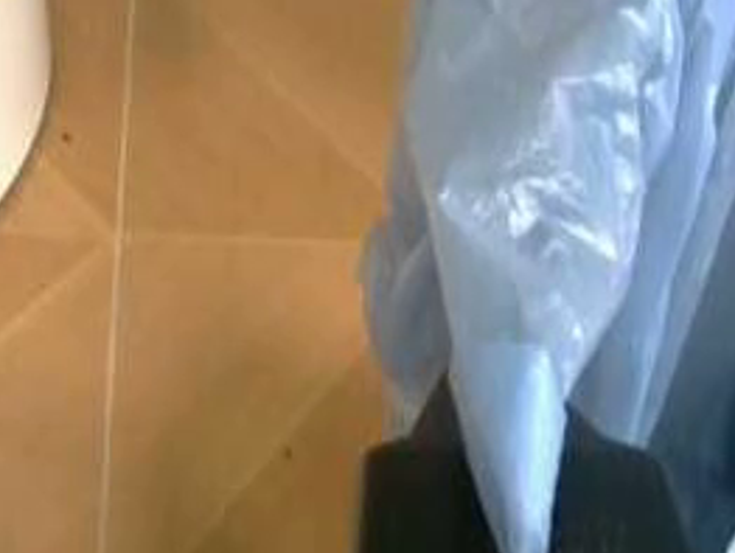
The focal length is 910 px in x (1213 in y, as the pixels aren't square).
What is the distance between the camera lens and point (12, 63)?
0.515m

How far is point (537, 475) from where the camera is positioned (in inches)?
3.93

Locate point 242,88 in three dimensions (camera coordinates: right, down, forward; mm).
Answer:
(-80, -90, 614)

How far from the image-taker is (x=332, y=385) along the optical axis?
51.1cm

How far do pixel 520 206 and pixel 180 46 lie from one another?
54.3 cm

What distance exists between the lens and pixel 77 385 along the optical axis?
0.489 m

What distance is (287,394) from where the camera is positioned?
1.655 ft

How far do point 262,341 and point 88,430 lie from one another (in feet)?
0.331

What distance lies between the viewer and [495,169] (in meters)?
0.114

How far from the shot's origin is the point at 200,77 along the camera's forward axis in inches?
24.13

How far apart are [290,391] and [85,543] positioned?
0.124 m

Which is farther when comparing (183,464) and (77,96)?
(77,96)

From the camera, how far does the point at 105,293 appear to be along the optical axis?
522 mm

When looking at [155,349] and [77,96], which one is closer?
[155,349]

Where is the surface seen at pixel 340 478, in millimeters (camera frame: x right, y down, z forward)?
(-14, 82, 485)

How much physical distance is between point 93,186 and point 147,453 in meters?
0.143

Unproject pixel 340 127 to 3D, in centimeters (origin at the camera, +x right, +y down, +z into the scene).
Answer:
(-1.6, -7.1, 61.0)

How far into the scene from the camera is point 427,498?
10.3 cm

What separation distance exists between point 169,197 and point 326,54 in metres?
0.143

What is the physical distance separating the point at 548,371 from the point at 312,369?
1.364ft
